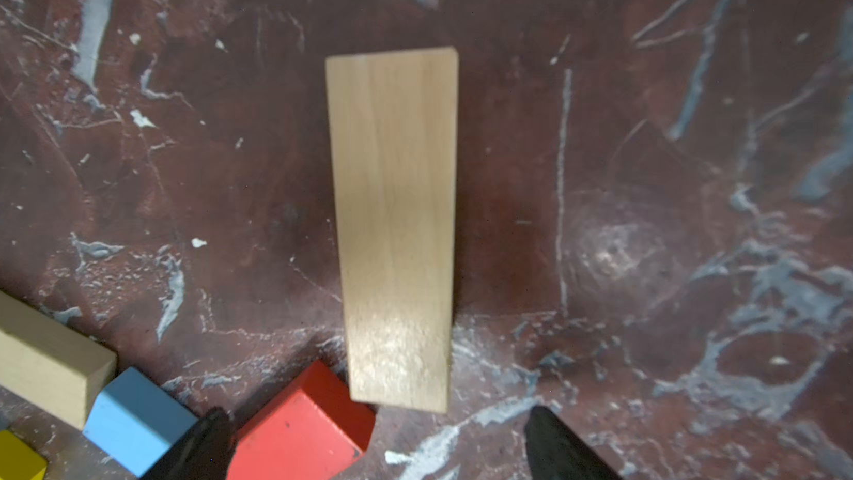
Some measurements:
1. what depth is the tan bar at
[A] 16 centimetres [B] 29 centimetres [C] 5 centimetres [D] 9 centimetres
D
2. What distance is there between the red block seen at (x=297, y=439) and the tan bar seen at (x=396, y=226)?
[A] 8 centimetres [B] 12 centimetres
A
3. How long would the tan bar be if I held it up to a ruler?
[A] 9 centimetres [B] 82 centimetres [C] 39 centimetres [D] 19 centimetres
A
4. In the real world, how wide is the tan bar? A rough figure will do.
3 centimetres
